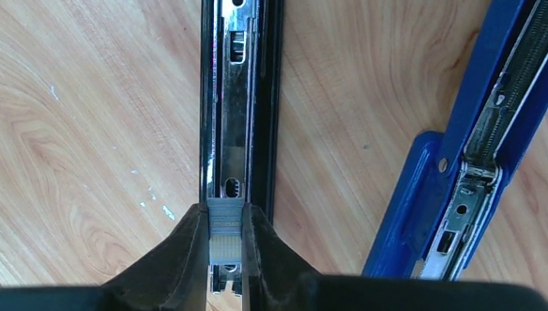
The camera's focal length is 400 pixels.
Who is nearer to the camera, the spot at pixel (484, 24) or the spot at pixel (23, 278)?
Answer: spot at pixel (484, 24)
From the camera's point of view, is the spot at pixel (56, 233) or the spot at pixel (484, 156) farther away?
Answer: spot at pixel (56, 233)
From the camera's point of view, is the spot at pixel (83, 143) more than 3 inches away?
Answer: yes
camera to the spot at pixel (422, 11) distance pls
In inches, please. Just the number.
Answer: 6.5
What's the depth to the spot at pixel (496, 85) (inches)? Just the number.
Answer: 5.9
